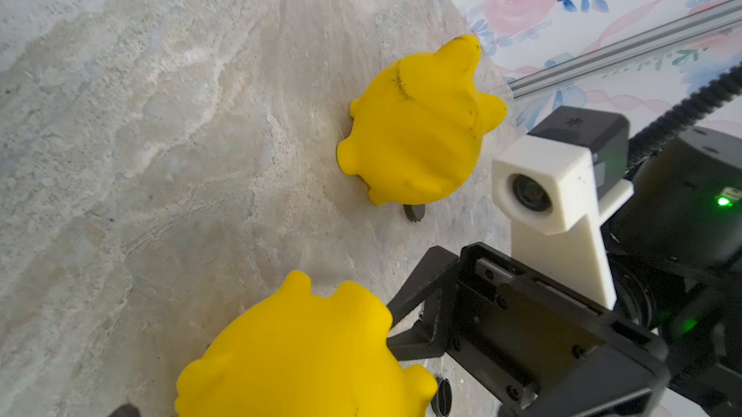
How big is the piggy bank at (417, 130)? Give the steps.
Real size ≈ 13.2 cm
Opposite edges: (339, 165), (494, 96)
Size in pixels = √((494 − 339)² + (165 − 96)²) = 170 px
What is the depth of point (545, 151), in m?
0.15
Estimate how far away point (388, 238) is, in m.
0.34
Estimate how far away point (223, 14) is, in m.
0.23
